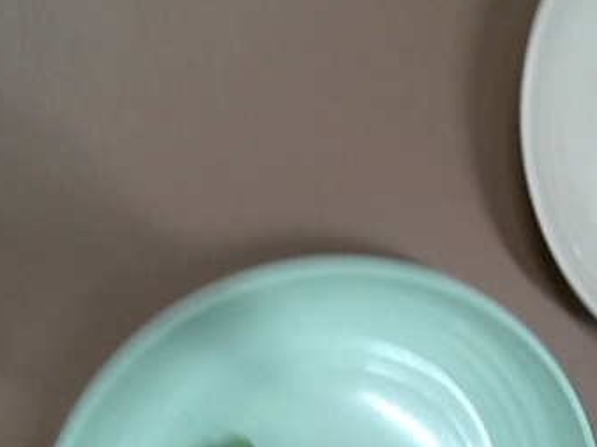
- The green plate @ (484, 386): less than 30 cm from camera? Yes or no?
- Yes
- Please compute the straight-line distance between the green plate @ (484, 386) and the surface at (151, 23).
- ~17.6 cm
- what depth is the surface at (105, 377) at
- ~21.7 cm
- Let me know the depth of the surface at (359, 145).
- ~25.4 cm
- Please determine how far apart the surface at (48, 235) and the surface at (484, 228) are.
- ~15.8 cm
